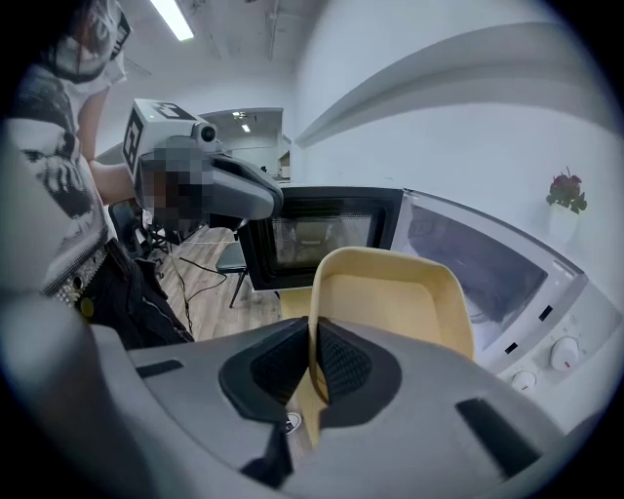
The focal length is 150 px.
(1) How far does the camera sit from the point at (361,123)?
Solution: 82 centimeters.
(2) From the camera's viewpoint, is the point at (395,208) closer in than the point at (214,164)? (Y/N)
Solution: N.
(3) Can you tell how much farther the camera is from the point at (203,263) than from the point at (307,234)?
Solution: 125 centimeters.
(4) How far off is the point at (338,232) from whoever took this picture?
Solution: 33 centimeters.
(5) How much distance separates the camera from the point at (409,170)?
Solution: 57 centimeters.
